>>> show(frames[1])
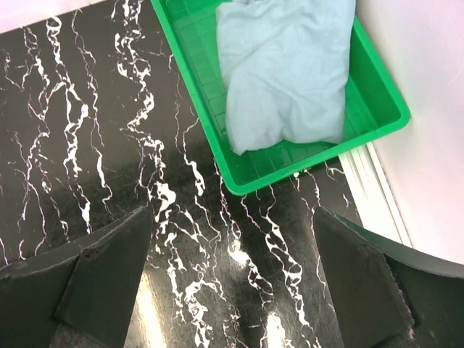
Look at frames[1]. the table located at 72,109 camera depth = 454 millimetres.
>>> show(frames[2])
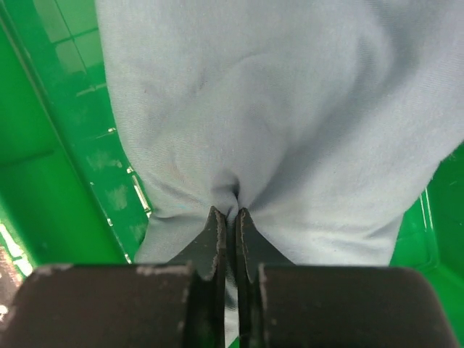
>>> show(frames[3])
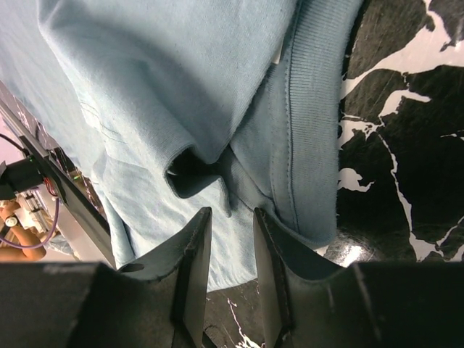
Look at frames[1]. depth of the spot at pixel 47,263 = 77 millimetres.
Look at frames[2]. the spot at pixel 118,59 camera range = 147 millimetres.
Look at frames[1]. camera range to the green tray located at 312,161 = 353 millimetres.
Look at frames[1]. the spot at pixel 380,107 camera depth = 386 millimetres.
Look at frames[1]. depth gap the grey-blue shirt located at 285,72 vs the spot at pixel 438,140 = 60 millimetres.
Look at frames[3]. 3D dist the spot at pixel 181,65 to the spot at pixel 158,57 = 18 millimetres.
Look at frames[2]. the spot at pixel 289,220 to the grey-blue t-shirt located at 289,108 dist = 62 millimetres.
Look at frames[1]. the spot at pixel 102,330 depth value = 96 millimetres.
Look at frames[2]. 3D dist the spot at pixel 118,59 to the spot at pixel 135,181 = 74 millimetres.
